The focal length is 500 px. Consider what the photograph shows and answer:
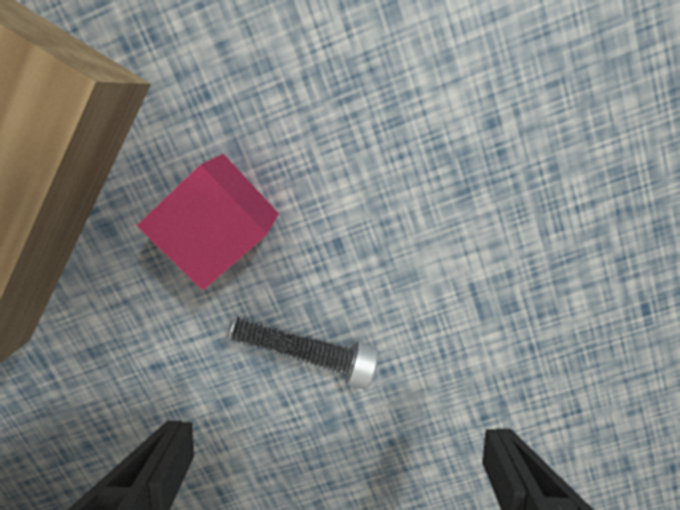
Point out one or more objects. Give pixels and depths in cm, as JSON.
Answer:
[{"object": "bolt", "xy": [314, 351], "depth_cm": 13.8}, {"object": "cube", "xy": [210, 221], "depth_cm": 11.4}]

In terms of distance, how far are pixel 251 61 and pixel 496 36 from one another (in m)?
0.059

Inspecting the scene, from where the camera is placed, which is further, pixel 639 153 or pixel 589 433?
pixel 589 433

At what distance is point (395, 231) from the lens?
0.136 meters

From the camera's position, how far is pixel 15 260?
11.0 centimetres

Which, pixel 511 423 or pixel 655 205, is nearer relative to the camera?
pixel 655 205

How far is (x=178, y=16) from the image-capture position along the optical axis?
4.75 inches

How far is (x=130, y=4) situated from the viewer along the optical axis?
0.394ft

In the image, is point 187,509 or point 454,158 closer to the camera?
point 454,158

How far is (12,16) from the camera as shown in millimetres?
106

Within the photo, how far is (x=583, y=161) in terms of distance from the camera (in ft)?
0.424

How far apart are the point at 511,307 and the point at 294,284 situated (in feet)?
0.202

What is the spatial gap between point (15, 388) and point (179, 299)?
0.061m

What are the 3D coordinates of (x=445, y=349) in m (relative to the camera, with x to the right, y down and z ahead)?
(0.031, 0.028, 0.147)

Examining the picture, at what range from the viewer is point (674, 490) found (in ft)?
0.527

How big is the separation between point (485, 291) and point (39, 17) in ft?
0.431

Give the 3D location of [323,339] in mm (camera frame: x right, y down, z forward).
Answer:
(-5, 24, 146)

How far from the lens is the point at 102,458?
16.1 cm
